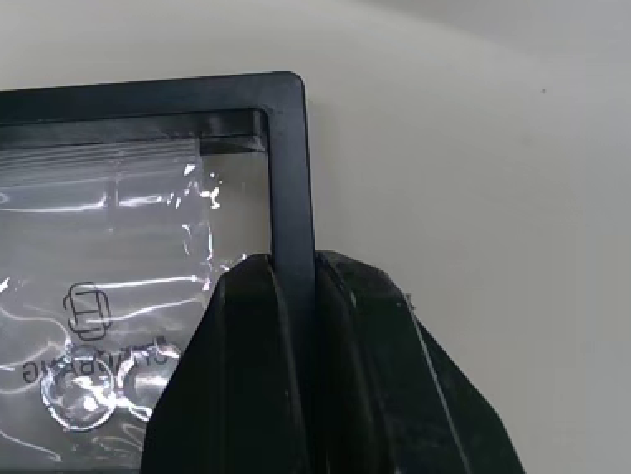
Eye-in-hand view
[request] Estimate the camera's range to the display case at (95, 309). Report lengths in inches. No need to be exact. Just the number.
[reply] 4
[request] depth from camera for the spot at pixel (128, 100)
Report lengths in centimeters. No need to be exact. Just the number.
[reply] 10
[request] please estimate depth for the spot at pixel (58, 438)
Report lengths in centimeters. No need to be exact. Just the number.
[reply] 10
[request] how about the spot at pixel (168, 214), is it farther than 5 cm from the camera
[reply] yes
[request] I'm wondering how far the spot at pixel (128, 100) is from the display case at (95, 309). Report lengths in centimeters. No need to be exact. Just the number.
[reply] 3
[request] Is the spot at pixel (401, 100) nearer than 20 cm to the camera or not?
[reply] yes
